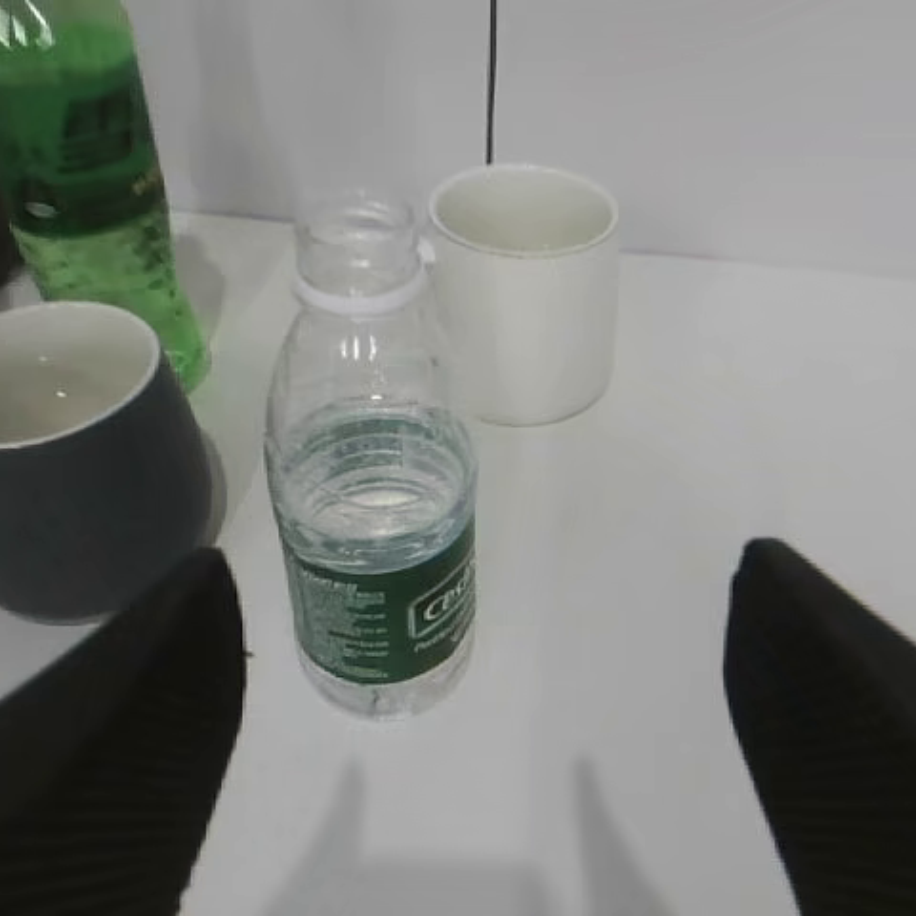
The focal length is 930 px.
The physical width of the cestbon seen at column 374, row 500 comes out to 5.2 centimetres.
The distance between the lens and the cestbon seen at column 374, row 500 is 23.3 centimetres.
